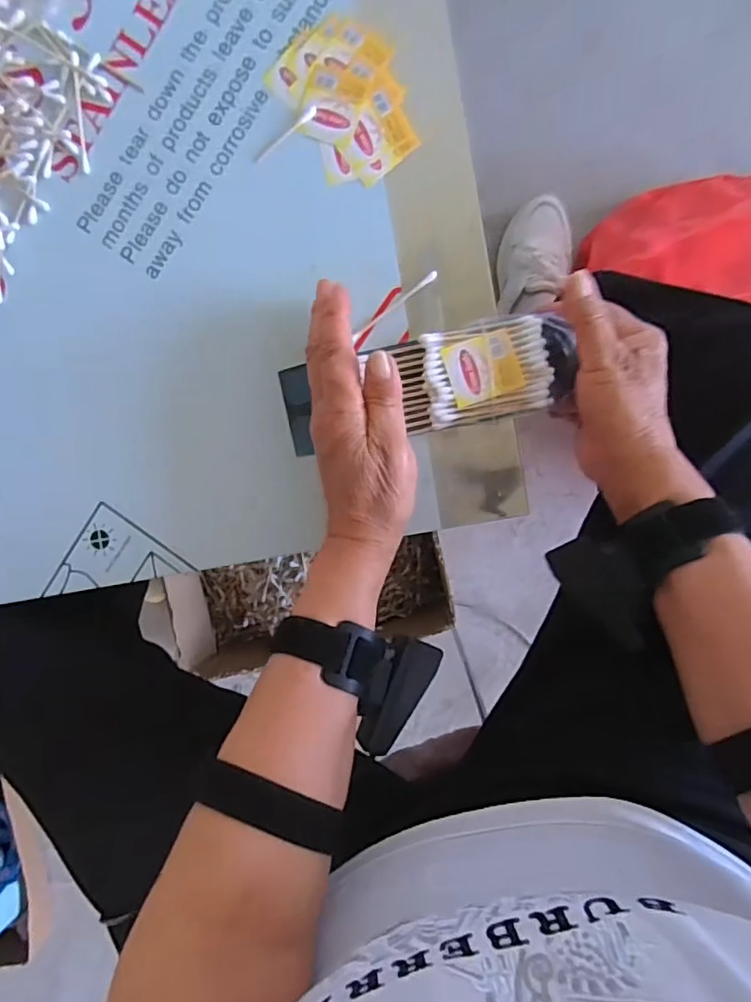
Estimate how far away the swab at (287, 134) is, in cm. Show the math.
Edge pixels: (259, 162), (316, 106)
Real span ~ 5.2 cm
Span in the image = sqrt((316 - 259)**2 + (162 - 106)**2) = 80 px
Focal length ~ 580 px
Distance = focal length * real span / span in the image = 580 * 5.2 / 80 = 37.7 cm
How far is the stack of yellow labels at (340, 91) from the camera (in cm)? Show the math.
Edge pixels: (340, 16), (340, 183)
Real span ~ 10.7 cm
Span in the image = 183 - 16 = 167 px
Distance = focal length * real span / span in the image = 580 * 10.7 / 167 = 37.2 cm
